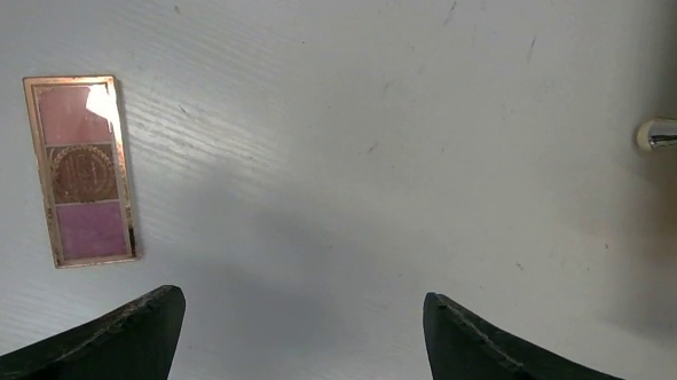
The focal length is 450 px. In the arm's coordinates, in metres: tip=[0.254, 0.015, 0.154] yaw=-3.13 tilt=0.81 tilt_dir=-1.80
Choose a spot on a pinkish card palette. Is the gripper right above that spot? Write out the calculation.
Pinkish card palette: pixel (80, 172)
Going straight down, the gripper lands at: (256, 252)
Error right in the image: about -0.098 m
Error up in the image: about 0.047 m
Image right, in the arm's axes = (cos(yaw), sin(yaw)) = (cos(-3.13), sin(-3.13)) = (-1.000, -0.012)
Image up, in the arm's axes = (-sin(yaw), cos(yaw)) = (0.012, -1.000)
Move = error right * image right + error up * image up = -0.098 * (-1.000, -0.012) + 0.047 * (0.012, -1.000) = (0.099, -0.046) m
New position = tip + move = (0.254, 0.015) + (0.099, -0.046) = (0.353, -0.031) m
Length of the move = sqrt(0.099^2 + (-0.046)^2) = 0.109 m
Lined up (within 0.02 m)? 0.109 >= 0.02, so no
